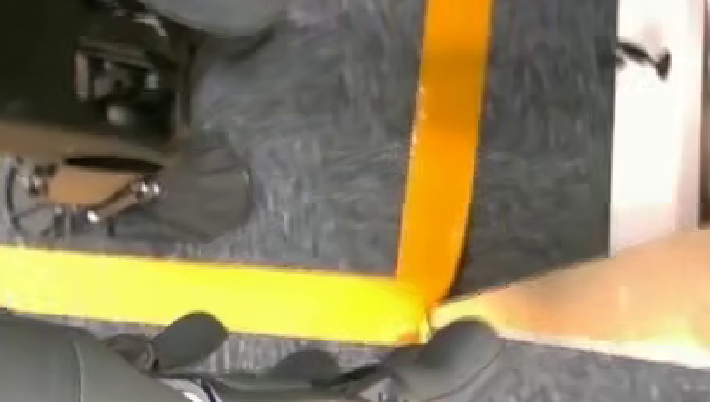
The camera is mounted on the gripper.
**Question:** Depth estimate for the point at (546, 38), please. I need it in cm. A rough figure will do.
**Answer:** The point at (546, 38) sits about 80 cm away.

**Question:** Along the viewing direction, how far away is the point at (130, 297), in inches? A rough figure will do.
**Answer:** It's roughly 30 in from the lens.

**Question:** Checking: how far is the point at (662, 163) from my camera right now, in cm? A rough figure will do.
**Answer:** It's 66 cm away.

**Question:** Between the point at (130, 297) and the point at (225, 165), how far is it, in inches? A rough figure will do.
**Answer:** That's roughly 7 in.

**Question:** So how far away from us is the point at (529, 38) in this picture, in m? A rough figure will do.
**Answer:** Close to 0.80 m.

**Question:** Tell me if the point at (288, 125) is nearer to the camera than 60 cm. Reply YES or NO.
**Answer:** NO.

